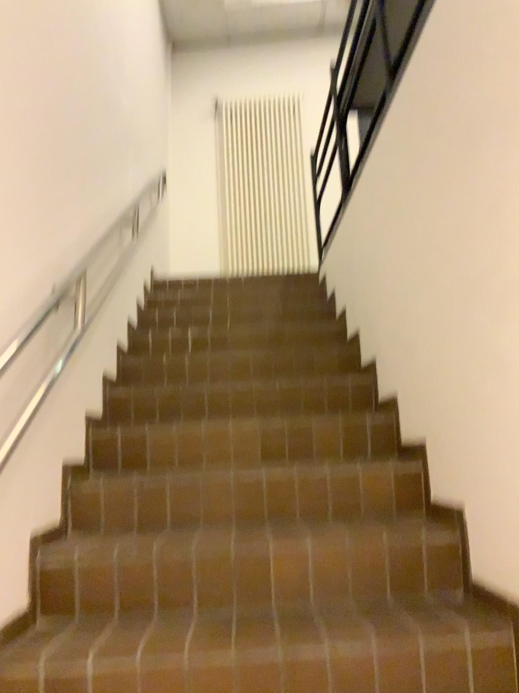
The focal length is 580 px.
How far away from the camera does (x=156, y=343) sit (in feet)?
11.1

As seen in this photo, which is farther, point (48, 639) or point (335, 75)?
point (335, 75)

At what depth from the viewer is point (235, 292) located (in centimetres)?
437

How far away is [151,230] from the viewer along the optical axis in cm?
438

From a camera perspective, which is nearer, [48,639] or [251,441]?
[48,639]

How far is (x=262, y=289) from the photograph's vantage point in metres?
4.38

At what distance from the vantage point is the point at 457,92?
1.51 metres

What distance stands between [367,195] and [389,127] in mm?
348

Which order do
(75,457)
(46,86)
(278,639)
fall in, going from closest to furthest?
(278,639) → (46,86) → (75,457)

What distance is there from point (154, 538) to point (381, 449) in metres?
0.95

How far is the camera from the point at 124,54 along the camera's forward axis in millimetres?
3381

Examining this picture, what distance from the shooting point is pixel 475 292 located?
1433 millimetres

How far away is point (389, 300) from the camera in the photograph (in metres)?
2.24

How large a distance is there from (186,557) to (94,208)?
1.53 meters

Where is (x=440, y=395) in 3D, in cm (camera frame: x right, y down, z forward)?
(53, 16, 169)

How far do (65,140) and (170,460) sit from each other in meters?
1.21

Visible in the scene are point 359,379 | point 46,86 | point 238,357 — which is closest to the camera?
point 46,86

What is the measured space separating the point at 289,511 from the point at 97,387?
3.42ft

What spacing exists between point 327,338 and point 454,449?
1770mm

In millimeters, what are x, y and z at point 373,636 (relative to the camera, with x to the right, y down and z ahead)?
(304, 785, 1532)

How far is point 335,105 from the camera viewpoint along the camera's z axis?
115 inches

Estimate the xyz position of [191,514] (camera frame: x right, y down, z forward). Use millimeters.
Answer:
(-211, 557, 1841)
